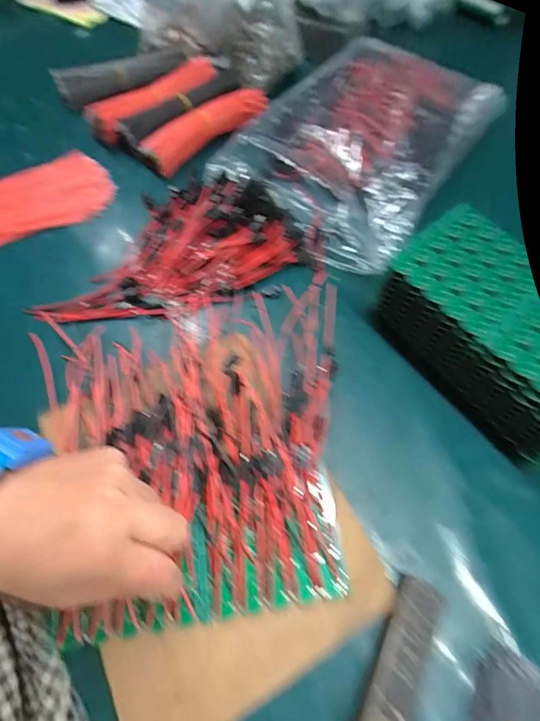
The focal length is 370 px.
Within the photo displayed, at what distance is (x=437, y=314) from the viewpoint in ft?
1.003

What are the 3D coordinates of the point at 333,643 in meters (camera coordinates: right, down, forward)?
(0.043, 0.192, 0.255)

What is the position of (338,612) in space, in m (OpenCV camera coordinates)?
(0.048, 0.176, 0.262)

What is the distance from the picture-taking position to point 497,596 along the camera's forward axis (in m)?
0.270

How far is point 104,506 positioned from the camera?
196 millimetres

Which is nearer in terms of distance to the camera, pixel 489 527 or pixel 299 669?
pixel 299 669

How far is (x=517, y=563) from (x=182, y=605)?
0.246 m

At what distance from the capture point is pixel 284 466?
27.7 cm

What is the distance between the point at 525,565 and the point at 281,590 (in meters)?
0.184

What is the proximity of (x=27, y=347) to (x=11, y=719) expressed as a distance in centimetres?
26.3

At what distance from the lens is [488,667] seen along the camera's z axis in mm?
254

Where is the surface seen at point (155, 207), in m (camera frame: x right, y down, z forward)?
(-0.124, -0.165, 0.405)

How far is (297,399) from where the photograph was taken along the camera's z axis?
29.6 centimetres

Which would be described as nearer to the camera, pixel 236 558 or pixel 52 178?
pixel 236 558

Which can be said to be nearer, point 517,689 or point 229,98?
point 517,689

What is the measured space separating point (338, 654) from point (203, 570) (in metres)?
0.106

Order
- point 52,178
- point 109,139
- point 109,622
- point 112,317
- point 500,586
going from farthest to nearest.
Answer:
1. point 109,139
2. point 52,178
3. point 112,317
4. point 500,586
5. point 109,622

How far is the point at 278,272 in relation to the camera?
0.395 m

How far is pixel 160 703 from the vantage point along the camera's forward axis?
238mm

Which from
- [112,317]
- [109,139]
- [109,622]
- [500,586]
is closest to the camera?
[109,622]

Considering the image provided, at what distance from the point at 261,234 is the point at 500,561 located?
0.352 m

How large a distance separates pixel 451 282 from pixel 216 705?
0.346 meters

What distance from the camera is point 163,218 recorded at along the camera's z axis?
397 millimetres
